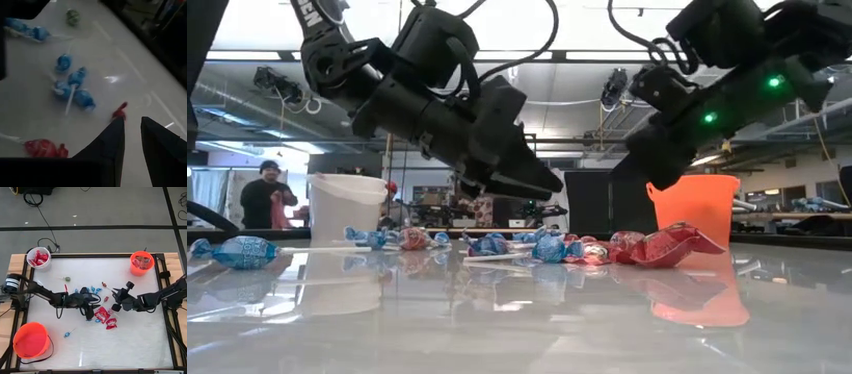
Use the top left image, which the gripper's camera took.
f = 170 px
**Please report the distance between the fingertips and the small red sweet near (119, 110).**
11.8 centimetres, roughly.

